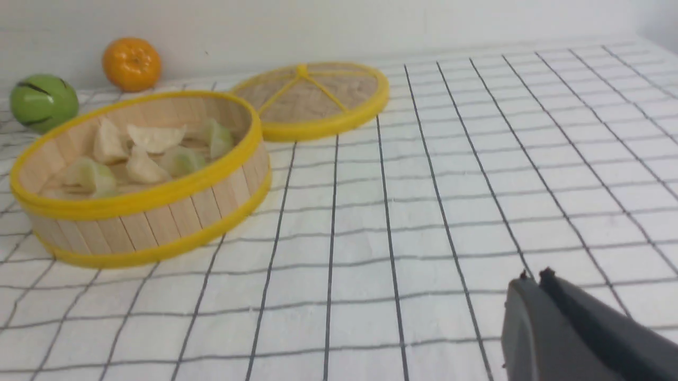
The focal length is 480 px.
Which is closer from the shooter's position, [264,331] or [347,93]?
[264,331]

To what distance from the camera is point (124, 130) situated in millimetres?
505

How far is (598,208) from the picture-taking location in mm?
389

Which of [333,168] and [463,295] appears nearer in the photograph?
[463,295]

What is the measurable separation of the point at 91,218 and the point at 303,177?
7.51 inches

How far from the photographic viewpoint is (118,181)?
455mm

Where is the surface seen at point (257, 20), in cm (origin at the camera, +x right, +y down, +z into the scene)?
(-13.2, -25.9, 70.1)

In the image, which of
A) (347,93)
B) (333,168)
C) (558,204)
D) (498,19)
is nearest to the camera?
(558,204)

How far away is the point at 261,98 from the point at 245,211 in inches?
8.59

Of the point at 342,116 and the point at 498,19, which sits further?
the point at 498,19

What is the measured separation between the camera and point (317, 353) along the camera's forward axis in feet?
0.991

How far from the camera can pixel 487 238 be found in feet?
1.222

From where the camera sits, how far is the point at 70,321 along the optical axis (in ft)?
1.136

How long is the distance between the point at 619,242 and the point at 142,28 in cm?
68.0

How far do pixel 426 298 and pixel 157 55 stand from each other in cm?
59.0

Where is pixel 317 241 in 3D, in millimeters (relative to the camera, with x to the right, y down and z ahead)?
(-26, 35, 392)

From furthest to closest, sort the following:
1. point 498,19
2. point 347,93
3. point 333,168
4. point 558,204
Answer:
point 498,19
point 347,93
point 333,168
point 558,204

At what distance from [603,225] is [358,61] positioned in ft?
1.508

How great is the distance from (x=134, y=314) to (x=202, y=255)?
68mm

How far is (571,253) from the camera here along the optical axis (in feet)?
1.150

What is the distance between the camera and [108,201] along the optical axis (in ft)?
1.176

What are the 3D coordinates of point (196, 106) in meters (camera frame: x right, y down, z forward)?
(-0.164, -0.101, 0.520)

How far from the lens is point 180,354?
313 millimetres
